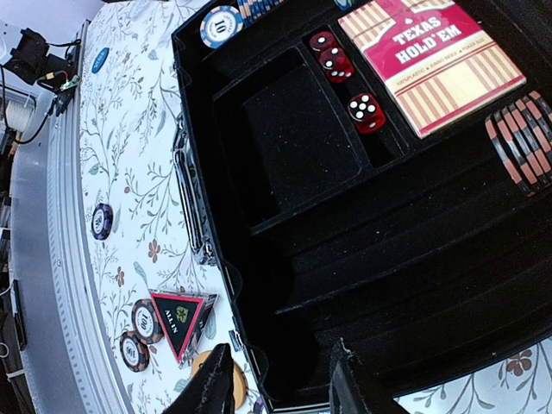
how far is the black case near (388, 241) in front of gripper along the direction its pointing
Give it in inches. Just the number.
2.1
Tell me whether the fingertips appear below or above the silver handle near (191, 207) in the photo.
Below.
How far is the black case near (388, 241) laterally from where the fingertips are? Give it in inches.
2.1 right
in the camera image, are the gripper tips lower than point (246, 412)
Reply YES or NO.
NO.
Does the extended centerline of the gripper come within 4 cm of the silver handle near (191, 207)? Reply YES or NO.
NO.
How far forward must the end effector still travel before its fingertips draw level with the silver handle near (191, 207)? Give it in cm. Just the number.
12.1
